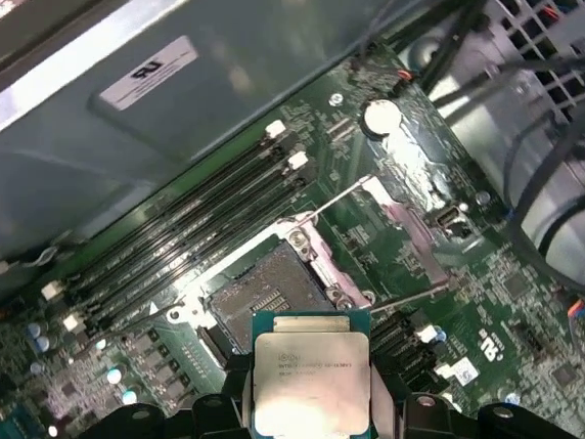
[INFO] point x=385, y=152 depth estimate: 23.3 centimeters
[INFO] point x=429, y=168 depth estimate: 23.4 centimeters
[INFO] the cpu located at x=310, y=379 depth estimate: 15.1 centimeters
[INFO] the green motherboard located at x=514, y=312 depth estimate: 23.3 centimeters
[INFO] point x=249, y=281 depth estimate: 22.8 centimeters
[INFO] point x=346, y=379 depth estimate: 15.1 centimeters
